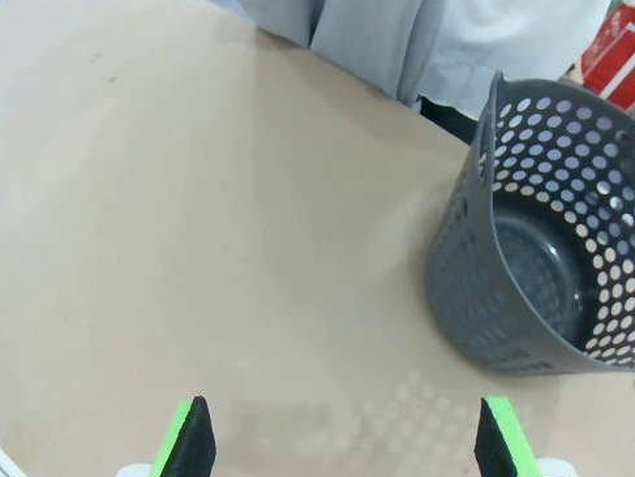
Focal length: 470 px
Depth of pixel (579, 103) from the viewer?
Approx. 14.2 in.

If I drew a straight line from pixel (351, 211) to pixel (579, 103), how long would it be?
Approx. 10.1 in.

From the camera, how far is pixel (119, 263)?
Approx. 17.9 in.

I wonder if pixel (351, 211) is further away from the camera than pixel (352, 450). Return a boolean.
True

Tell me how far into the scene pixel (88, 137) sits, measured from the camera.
Approx. 20.2 in.

